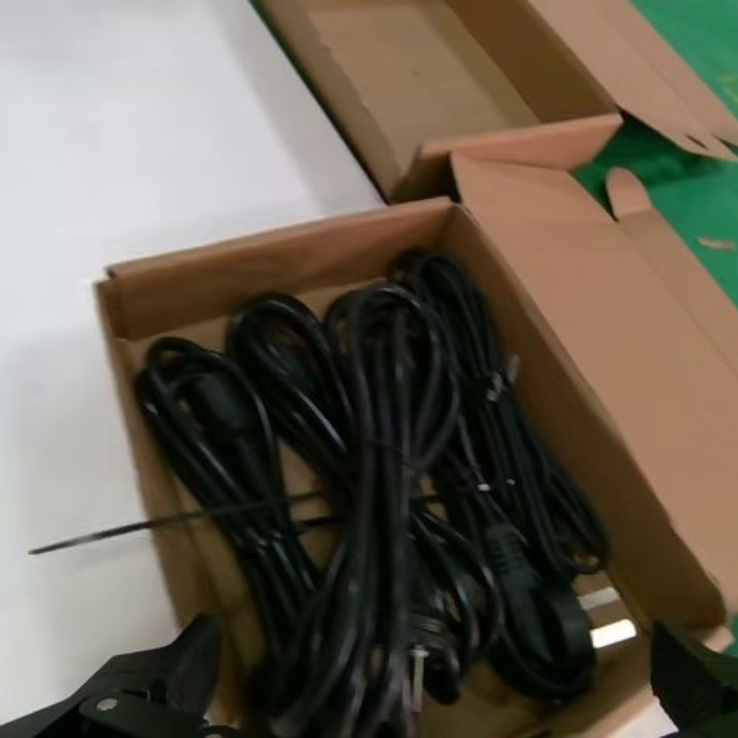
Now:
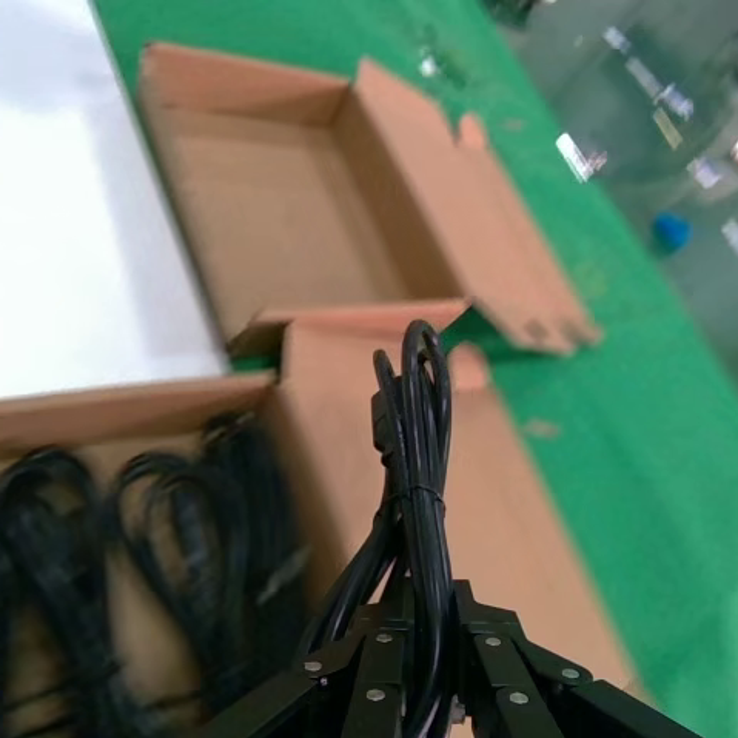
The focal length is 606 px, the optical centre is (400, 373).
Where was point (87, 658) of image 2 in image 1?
[345, 460]
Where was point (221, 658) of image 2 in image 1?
[459, 458]
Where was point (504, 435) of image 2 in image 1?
[678, 253]
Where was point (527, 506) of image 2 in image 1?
[716, 318]
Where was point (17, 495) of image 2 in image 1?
[251, 331]
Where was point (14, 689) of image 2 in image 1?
[288, 489]
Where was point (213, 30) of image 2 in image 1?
out of view
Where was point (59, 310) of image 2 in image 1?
[236, 183]
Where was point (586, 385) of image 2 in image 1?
out of view
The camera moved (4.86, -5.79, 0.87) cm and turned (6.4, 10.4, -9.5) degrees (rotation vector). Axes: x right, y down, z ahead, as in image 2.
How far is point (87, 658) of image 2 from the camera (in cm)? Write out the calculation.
Match in image 1: (345, 460)
Lens distortion: small
Corrected for the turn = (345, 460) rotated by (-6.4, -10.4, 9.5) degrees = (208, 514)
Parallax in y = 514 - 658 = -144 px
Pixels from centre = 514 - 373 = 141 px
Depth = (focal length * move down - pixels from centre * move ahead) / parallax = (606 * (-5.79) - 141 * 0.87) / (-144) = (-3508.74 - 122.67) / (-144) = -3631.41 / (-144) = 25.2 cm
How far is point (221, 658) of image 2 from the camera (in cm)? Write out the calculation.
Match in image 1: (459, 458)
Lens distortion: small
Corrected for the turn = (459, 458) rotated by (-6.4, -10.4, 9.5) degrees = (328, 528)
Parallax in y = 528 - 658 = -130 px
Pixels from centre = 528 - 373 = 155 px
Depth = (focal length * move down - pixels from centre * move ahead) / parallax = (606 * (-5.79) - 155 * 0.87) / (-130) = (-3508.74 - 134.85) / (-130) = -3643.59 / (-130) = 28.0 cm
